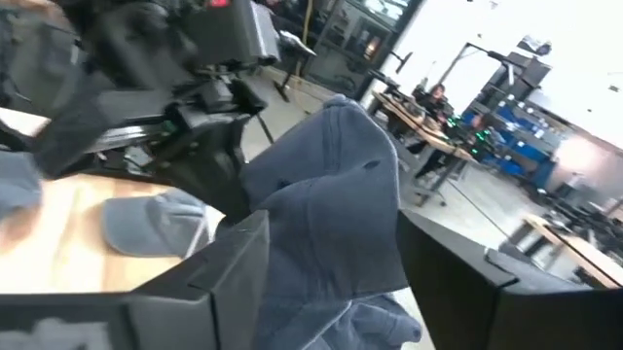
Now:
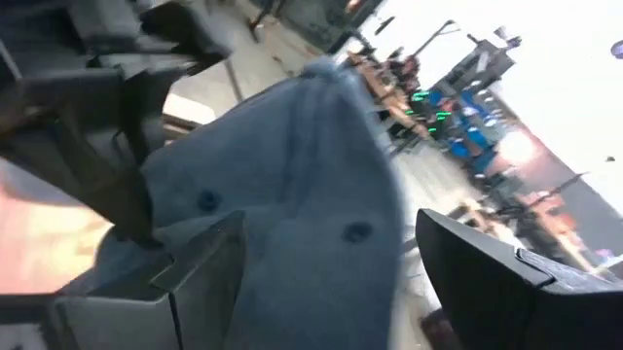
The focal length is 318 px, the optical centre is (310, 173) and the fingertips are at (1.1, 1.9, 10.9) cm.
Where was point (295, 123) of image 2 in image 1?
[326, 131]
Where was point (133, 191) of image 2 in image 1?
[236, 189]
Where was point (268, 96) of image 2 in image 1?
[306, 122]
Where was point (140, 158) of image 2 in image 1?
[237, 170]
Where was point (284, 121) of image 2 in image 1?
[319, 131]
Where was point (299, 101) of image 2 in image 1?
[326, 119]
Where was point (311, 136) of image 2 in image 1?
[337, 136]
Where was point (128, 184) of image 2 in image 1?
[234, 186]
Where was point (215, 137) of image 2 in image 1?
[280, 149]
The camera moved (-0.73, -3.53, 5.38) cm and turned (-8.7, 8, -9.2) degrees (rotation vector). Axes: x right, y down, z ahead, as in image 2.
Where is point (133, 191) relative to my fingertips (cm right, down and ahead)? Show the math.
Match in image 1: (236, 189)
Lens distortion: small
Without the rotation = (236, 189) rotated by (8.7, -8, 9.2) degrees = (189, 124)
Parallax in y = 124 - 191 = -67 px
Pixels from centre = 124 - 173 = -49 px
Depth = (focal length * move down - pixels from centre * move ahead) / parallax = (318 * (-3.53) - (-49) * 5.38) / (-67) = (-1122.54 - (-263.62)) / (-67) = -858.92 / (-67) = 12.8 cm
Right of the camera = (x - centre x) * depth / focal length = (133 - 310) * 12.8 / 318 = -7.1 cm
Down from the camera = (y - centre y) * depth / focal length = (191 - 173) * 12.8 / 318 = 0.7 cm
Offset = (right, down, depth) - fingertips = (-7.1, 0.7, 12.8) - (1.1, 1.9, 10.9) = (-8.2, -1.2, 1.9) cm
Between the fingers? no
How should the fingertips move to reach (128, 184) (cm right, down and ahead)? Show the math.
Match in image 1: (234, 186)
Lens distortion: small
Without the rotation = (234, 186) rotated by (8.7, -8, 9.2) degrees = (187, 120)
Parallax in y = 120 - 184 = -64 px
Pixels from centre = 120 - 173 = -53 px
Depth = (focal length * move down - pixels from centre * move ahead) / parallax = (318 * (-3.53) - (-53) * 5.38) / (-64) = (-1122.54 - (-285.14)) / (-64) = -837.4 / (-64) = 13.1 cm
Right of the camera = (x - centre x) * depth / focal length = (128 - 310) * 13.1 / 318 = -7.5 cm
Down from the camera = (y - centre y) * depth / focal length = (184 - 173) * 13.1 / 318 = 0.5 cm
Offset = (right, down, depth) - fingertips = (-7.5, 0.5, 13.1) - (1.1, 1.9, 10.9) = (-8.6, -1.4, 2.2) cm
Between the fingers? no
